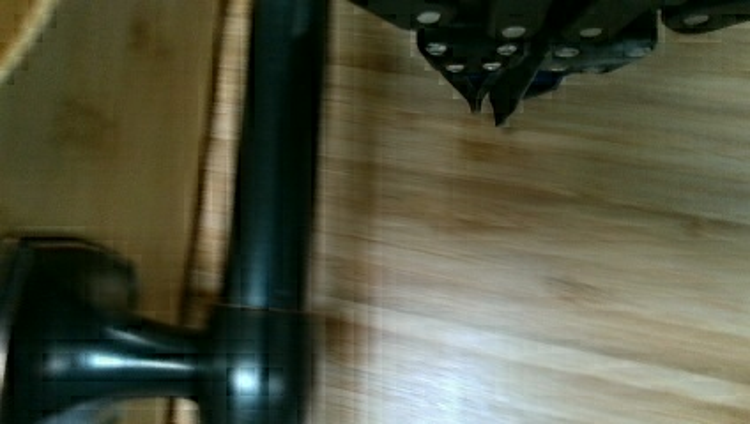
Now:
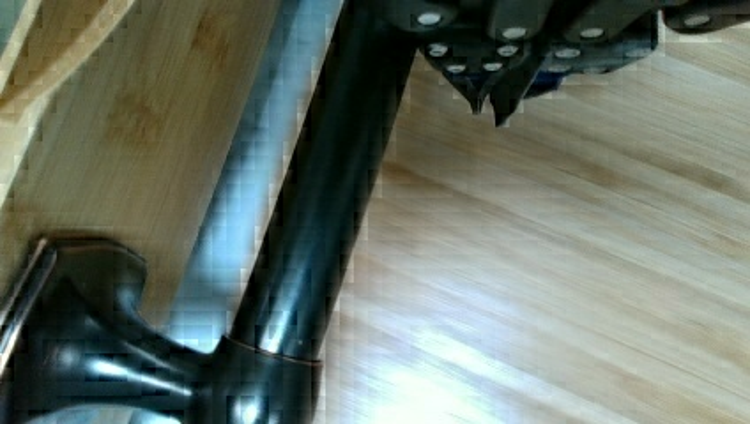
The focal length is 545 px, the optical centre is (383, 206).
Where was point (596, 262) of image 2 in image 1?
hidden
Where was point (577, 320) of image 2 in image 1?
hidden
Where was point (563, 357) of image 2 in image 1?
hidden
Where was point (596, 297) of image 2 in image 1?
hidden
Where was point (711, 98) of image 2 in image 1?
out of view
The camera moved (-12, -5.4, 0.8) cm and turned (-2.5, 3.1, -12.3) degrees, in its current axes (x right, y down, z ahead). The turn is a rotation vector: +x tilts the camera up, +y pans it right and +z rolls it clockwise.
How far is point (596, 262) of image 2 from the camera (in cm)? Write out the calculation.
Match in image 1: hidden, so can't triangulate
Depth by eye ~ 20.0 cm
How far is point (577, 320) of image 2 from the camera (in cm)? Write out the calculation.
Match in image 1: hidden, so can't triangulate
Depth by eye ~ 19.7 cm
